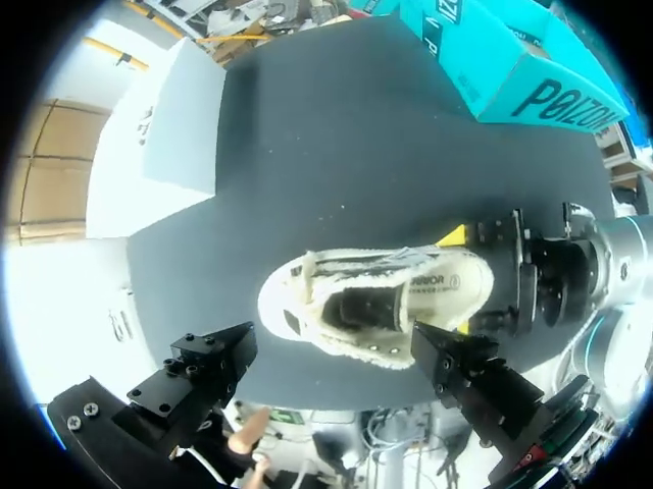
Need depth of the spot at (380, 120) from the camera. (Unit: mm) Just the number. 237
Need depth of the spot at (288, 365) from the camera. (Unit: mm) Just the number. 281
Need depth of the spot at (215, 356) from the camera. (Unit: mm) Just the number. 64
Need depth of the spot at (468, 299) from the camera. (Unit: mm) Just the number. 194
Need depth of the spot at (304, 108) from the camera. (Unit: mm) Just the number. 256
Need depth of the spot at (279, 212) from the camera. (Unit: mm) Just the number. 272
